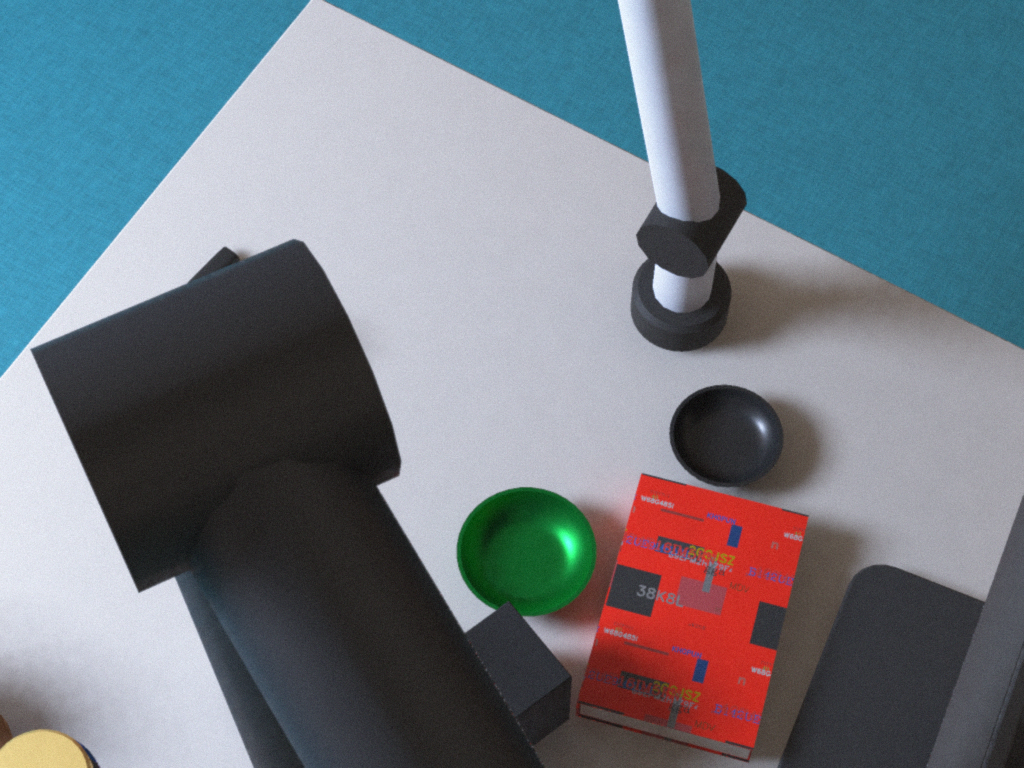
Measured in 3D, the distance from pixel (681, 156) to the book at pixel (693, 617) is 0.3 m.
Measured in 3D, the distance from pixel (317, 515) to the bowl at pixel (726, 436) is 0.8 m.
Measured in 3D, the distance from pixel (895, 615) to pixel (529, 673) is 0.3 m.
Measured in 3D, the distance from pixel (694, 608) to pixel (968, 83) is 1.3 m.
Pixel (968, 83) lies at roughly 2.5 m from the camera.
Between pixel (317, 515) and pixel (681, 156), the one that lies farther from the camera is pixel (681, 156).
The distance between the lens and the bowl at pixel (726, 436) is 1.5 m.
